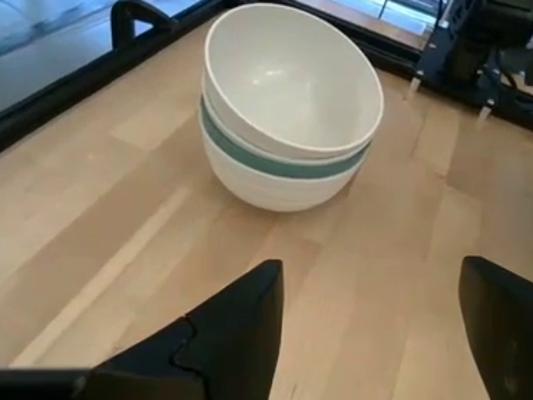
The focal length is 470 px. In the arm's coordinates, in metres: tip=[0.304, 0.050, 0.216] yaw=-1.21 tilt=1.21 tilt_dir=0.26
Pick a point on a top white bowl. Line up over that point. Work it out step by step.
Top white bowl: pixel (291, 81)
Spot straight below the gripper: below the picture
Offset right in the picture ≈ -0.008 m
Offset up in the picture ≈ 0.322 m
Picture right, in the arm's axes = (cos(yaw), sin(yaw)) = (cos(-1.21), sin(-1.21)) = (0.353, -0.936)
Picture up, in the arm's axes = (-sin(yaw), cos(yaw)) = (0.936, 0.353)
Move = offset right * picture right + offset up * picture up = -0.008 * (0.353, -0.936) + 0.322 * (0.936, 0.353) = (0.299, 0.121) m
Target = tip + move = (0.304, 0.050) + (0.299, 0.121) = (0.603, 0.171) m
Length of the move = sqrt(0.299^2 + 0.121^2) = 0.323 m
Already lined up (within 0.02 m)? 0.323 >= 0.02, so no
